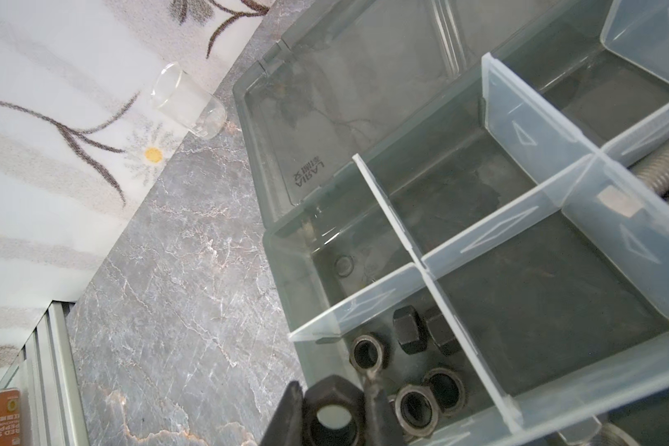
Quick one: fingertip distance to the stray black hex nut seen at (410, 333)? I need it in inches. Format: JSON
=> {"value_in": 2.6}
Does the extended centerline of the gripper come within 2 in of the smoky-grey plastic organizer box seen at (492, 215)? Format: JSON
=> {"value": false}
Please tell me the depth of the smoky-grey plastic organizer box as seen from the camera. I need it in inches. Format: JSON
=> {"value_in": 4.3}
